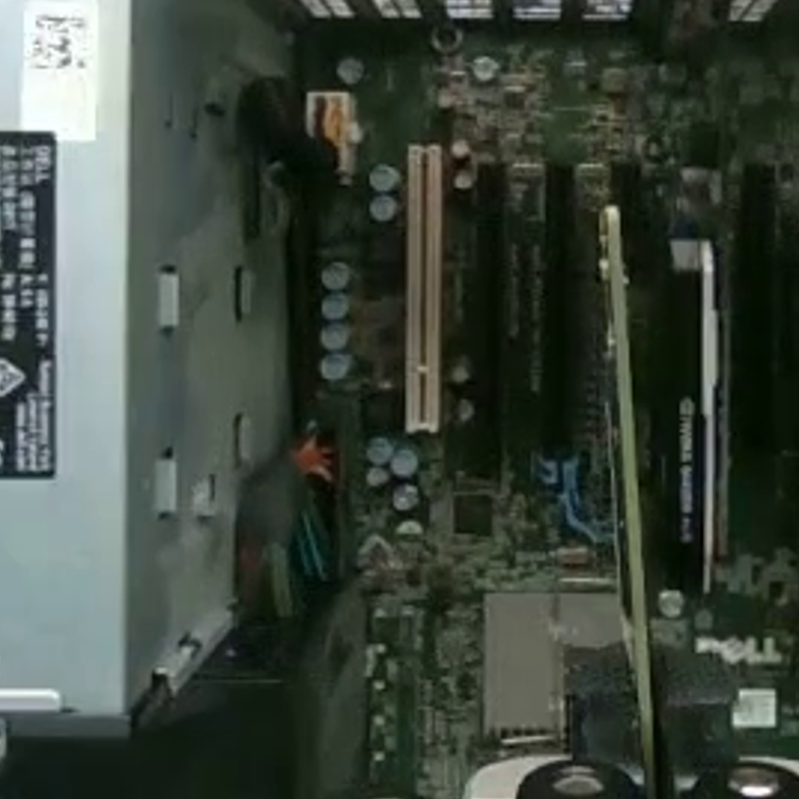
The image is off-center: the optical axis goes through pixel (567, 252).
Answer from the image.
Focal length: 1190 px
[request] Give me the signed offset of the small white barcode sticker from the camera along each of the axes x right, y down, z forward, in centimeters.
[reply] (-9.5, -4.0, 22.0)
